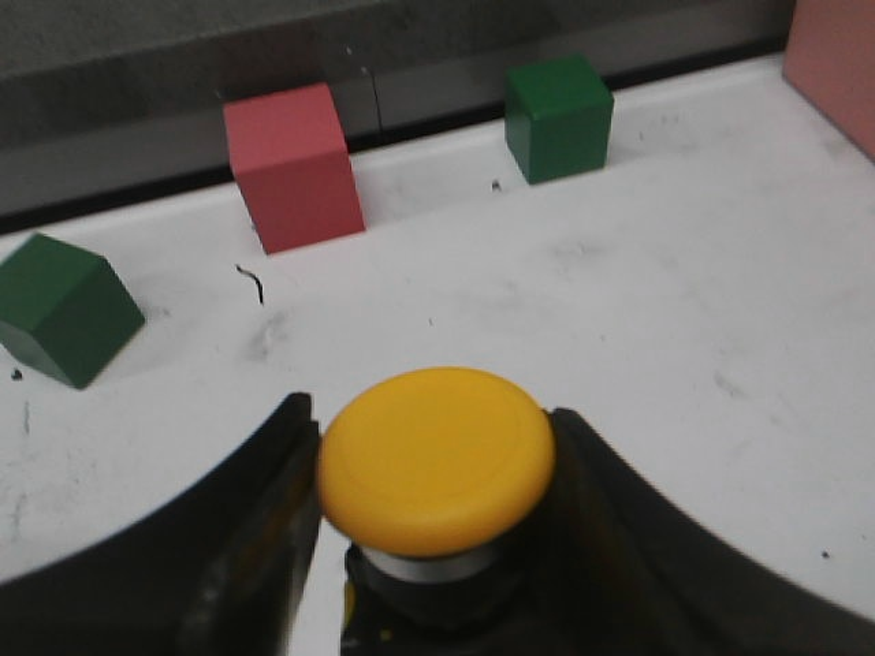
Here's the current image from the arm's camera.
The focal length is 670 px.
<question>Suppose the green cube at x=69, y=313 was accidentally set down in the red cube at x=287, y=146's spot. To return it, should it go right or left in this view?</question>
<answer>left</answer>
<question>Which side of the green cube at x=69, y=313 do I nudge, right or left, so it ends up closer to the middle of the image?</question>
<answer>left</answer>
